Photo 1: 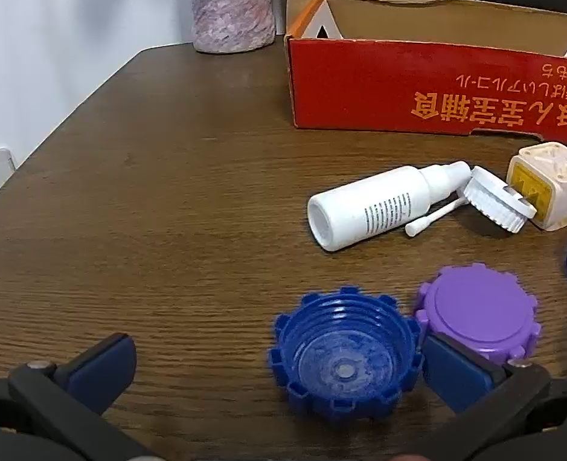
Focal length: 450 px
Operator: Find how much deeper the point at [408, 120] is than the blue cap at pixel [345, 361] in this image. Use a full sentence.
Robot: The depth of the point at [408, 120] minus the depth of the blue cap at pixel [345, 361] comes out to 16.2 cm.
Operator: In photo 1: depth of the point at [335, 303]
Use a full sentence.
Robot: From where the picture was taken, the point at [335, 303] is about 16.4 cm away.
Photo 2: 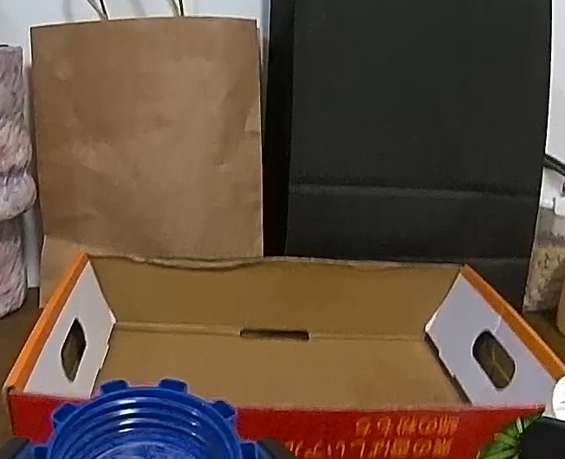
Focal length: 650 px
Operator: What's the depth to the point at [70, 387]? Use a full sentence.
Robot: Measured from the camera, the point at [70, 387] is 38.9 cm away.
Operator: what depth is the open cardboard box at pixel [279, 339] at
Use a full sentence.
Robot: The z-distance from the camera to the open cardboard box at pixel [279, 339] is 54.5 cm.
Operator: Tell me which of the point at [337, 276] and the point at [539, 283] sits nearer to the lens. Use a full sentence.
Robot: Of the point at [337, 276] and the point at [539, 283], the camera is closer to the point at [337, 276].
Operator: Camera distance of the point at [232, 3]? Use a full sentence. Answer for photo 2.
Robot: The point at [232, 3] is at a depth of 60.8 cm.
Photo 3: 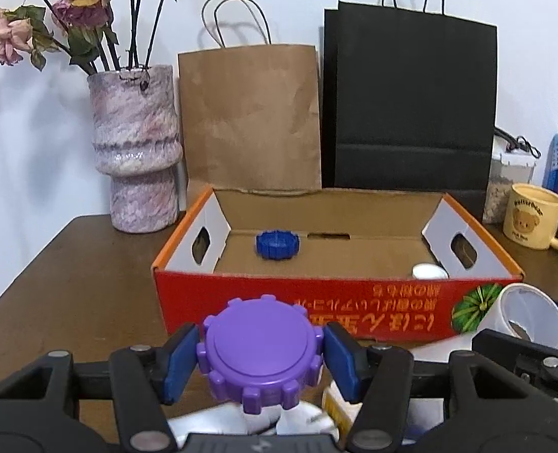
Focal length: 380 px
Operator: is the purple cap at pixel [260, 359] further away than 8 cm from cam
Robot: Yes.
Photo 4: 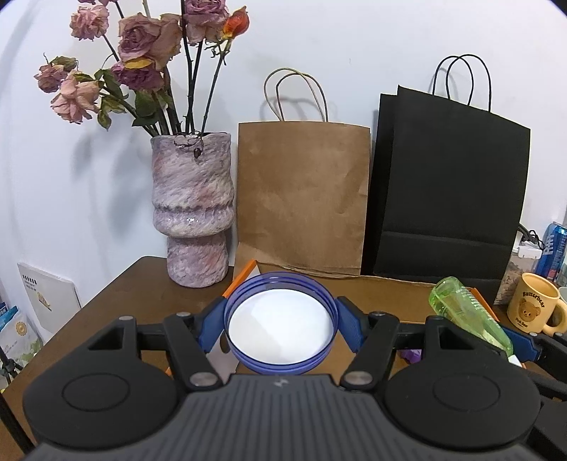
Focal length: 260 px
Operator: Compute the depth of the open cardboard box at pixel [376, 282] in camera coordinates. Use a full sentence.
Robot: Looking through the camera, the open cardboard box at pixel [376, 282] is about 34.1 cm away.
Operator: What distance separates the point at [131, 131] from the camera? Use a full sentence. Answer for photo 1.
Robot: The point at [131, 131] sits 36.6 cm from the camera.
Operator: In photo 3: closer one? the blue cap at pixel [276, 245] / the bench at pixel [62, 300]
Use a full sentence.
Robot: Out of the blue cap at pixel [276, 245] and the bench at pixel [62, 300], closest to the camera is the bench.
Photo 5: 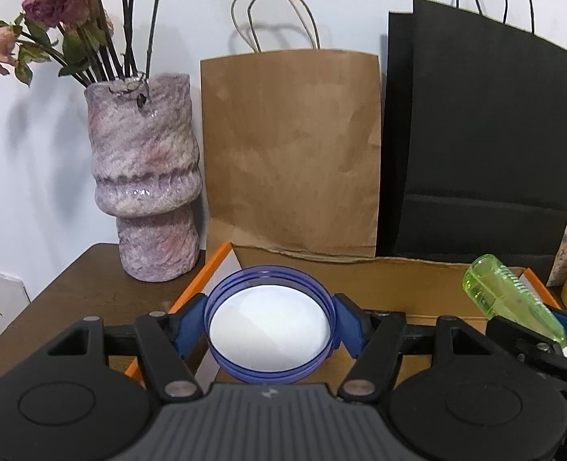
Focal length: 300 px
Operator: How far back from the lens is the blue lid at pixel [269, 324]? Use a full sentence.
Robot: Seen from the camera, the blue lid at pixel [269, 324] lies at a depth of 13.8 cm.
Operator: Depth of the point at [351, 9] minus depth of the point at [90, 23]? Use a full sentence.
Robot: Measured from the camera, the point at [351, 9] sits behind the point at [90, 23] by 11.2 cm.
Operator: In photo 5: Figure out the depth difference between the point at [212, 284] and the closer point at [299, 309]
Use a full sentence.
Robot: The additional distance from the camera to the point at [212, 284], beyond the point at [299, 309], is 11.3 cm.
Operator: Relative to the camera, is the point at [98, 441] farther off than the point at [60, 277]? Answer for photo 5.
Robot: No.
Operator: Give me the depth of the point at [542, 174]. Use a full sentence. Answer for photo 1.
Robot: From where the picture was taken, the point at [542, 174] is about 21.1 cm away.
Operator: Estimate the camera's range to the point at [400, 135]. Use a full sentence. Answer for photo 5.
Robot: The camera is separated from the point at [400, 135] by 28.1 cm.
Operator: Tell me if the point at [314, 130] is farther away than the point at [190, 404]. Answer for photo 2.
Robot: Yes.
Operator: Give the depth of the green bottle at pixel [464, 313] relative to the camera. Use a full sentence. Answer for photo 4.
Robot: The distance from the camera to the green bottle at pixel [464, 313] is 14.8 cm.
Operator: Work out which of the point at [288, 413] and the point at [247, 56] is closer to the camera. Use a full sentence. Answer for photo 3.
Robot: Depth-wise, of the point at [288, 413] and the point at [247, 56], the nearer is the point at [288, 413].
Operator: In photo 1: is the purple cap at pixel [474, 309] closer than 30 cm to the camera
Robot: Yes.
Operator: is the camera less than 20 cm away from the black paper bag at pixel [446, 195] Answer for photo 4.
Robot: No.
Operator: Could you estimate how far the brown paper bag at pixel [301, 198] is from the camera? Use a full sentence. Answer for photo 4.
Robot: The camera is separated from the brown paper bag at pixel [301, 198] by 39.2 cm.
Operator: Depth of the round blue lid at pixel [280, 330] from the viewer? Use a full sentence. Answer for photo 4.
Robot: The depth of the round blue lid at pixel [280, 330] is 13.5 cm.
